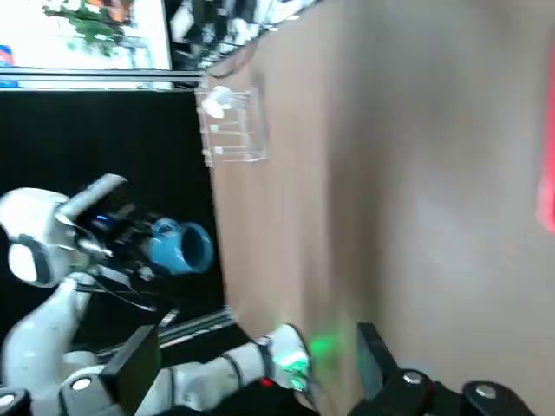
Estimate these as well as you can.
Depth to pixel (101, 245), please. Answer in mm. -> Roughly 498 mm
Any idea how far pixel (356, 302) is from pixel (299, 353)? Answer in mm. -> Roughly 372 mm
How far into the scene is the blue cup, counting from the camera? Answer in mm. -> Roughly 459 mm
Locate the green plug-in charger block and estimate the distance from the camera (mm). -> I don't see any green plug-in charger block in this image.
